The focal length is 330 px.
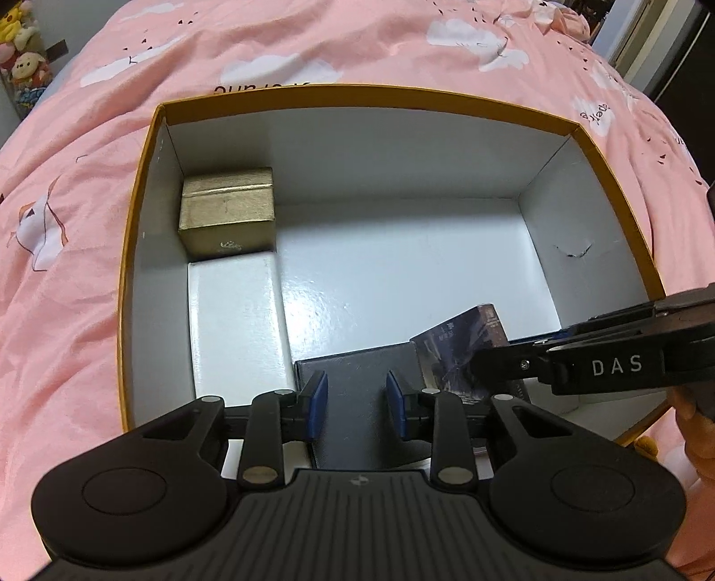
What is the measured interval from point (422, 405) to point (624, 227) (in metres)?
0.20

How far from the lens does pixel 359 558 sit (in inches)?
1.52

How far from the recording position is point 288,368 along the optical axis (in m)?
0.19

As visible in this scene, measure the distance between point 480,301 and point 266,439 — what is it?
8.55 inches

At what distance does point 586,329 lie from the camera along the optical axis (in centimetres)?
16.0

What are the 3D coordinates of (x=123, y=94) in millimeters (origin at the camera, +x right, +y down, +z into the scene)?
(-237, -206, 225)

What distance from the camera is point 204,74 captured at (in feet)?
0.89

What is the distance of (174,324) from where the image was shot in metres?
0.16

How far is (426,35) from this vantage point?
38.5 centimetres

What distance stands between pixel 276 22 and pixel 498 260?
1.222 feet

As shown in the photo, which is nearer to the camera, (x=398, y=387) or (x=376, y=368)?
(x=398, y=387)

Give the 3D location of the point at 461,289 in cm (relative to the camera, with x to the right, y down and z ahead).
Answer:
(8.1, -0.8, 25.4)

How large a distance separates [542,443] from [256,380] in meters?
0.15

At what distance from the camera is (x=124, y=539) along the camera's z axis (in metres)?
0.03

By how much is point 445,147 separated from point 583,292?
161 millimetres

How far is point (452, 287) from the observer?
25.3 cm

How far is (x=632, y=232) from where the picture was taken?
17.3 centimetres

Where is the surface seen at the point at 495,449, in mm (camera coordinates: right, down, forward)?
(38, 42, 81)

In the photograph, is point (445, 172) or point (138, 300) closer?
point (138, 300)

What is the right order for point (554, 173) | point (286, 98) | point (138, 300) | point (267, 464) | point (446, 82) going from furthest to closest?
1. point (446, 82)
2. point (554, 173)
3. point (286, 98)
4. point (138, 300)
5. point (267, 464)

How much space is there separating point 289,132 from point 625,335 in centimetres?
19.8

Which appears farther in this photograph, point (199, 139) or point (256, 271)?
point (256, 271)

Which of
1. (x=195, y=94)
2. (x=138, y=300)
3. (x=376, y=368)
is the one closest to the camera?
(x=138, y=300)
